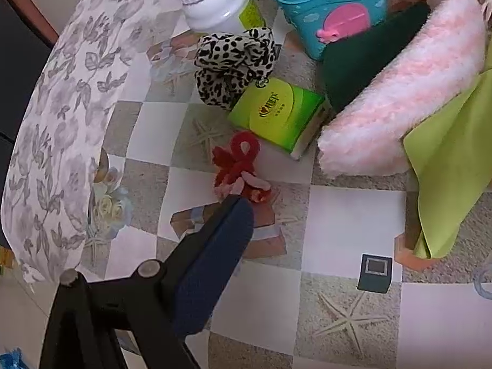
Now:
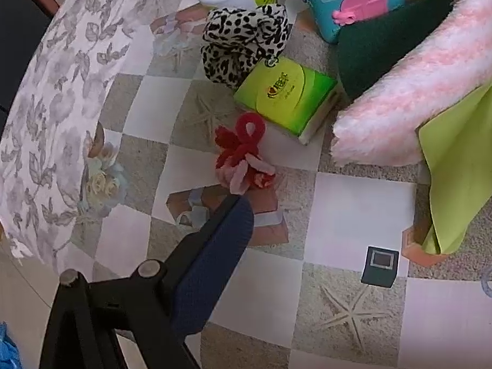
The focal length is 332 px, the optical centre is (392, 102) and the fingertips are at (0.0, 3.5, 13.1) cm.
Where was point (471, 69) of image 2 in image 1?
[448, 77]
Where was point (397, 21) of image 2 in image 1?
[379, 36]
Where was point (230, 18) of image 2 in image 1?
[218, 44]
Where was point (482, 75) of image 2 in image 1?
[460, 82]
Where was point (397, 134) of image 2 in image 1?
[380, 144]
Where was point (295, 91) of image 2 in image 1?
[285, 109]
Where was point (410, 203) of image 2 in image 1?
[400, 211]
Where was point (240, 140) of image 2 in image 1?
[236, 158]
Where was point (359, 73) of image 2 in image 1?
[343, 89]
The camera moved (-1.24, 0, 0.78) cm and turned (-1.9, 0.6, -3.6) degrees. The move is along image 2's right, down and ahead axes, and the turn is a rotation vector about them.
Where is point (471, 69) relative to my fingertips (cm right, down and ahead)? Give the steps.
In image 1: (448, 77)
Lens distortion: small
With the camera's turn undone = (448, 77) rotated by (1.9, -0.6, 3.6) degrees = (446, 69)
Shift in x = 446 - 471 = -25 px
Pixels from centre = 446 - 392 = 54 px
Depth = (focal length * move right - pixels from centre * move ahead) / shift = (332 * (-1.24) - 54 * 0.78) / (-25) = (-411.68 - 42.12) / (-25) = -453.8 / (-25) = 18.2 cm
Right of the camera = (x - centre x) * depth / focal length = (471 - 392) * 18.2 / 332 = 4.3 cm
Down from the camera = (y - centre y) * depth / focal length = (69 - 102) * 18.2 / 332 = -1.8 cm
Offset = (right, down, depth) - fingertips = (4.3, -1.8, 18.2) - (0.0, 3.5, 13.1) = (4.3, -5.3, 5.1) cm
If I closed now, would that point be between the fingertips? no
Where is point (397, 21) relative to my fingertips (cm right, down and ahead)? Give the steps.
In image 1: (379, 36)
Lens distortion: small
With the camera's turn undone = (379, 36) rotated by (1.9, -0.6, 3.6) degrees = (380, 24)
Shift in x = 380 - 397 = -17 px
Pixels from centre = 380 - 392 = -12 px
Depth = (focal length * move right - pixels from centre * move ahead) / shift = (332 * (-1.24) - (-12) * 0.78) / (-17) = (-411.68 - (-9.36)) / (-17) = -402.32 / (-17) = 23.7 cm
Right of the camera = (x - centre x) * depth / focal length = (397 - 392) * 23.7 / 332 = 0.4 cm
Down from the camera = (y - centre y) * depth / focal length = (21 - 102) * 23.7 / 332 = -5.8 cm
Offset = (right, down, depth) - fingertips = (0.4, -5.8, 23.7) - (0.0, 3.5, 13.1) = (0.4, -9.3, 10.6) cm
If I closed now, would that point be between the fingertips? no
